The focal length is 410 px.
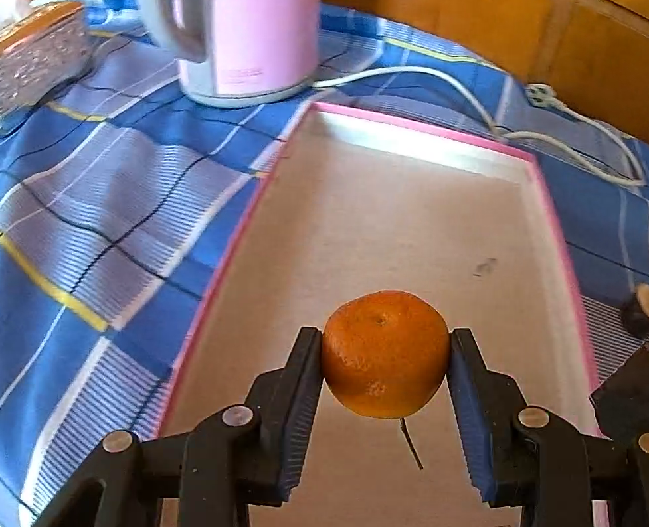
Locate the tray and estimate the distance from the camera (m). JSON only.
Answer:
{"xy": [280, 193], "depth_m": 0.256}

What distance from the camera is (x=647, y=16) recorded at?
11.97 inches

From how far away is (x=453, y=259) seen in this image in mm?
248

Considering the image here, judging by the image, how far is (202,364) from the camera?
0.566 ft

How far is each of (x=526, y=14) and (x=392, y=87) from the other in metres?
0.207

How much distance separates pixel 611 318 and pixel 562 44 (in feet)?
1.186

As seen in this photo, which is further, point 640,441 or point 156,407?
point 156,407

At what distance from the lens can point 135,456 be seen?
71 millimetres

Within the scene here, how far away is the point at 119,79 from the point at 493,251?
42.5 centimetres

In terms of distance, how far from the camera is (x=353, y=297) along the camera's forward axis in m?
0.222

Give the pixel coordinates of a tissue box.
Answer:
(21, 60)

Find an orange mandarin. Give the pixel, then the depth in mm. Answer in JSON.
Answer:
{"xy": [384, 353], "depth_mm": 107}

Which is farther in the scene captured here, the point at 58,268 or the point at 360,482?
the point at 58,268

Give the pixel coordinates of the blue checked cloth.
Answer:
(21,220)

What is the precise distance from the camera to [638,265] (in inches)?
10.58

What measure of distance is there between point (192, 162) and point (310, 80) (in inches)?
6.25

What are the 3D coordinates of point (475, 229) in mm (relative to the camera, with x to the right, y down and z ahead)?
(104, -22, 267)

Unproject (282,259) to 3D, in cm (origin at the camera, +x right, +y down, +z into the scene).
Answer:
(-2.4, -0.2, 23.4)

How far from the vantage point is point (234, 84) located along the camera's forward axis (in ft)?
1.089

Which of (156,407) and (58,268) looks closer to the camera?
(156,407)

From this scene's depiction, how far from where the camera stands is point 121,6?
53.2 centimetres
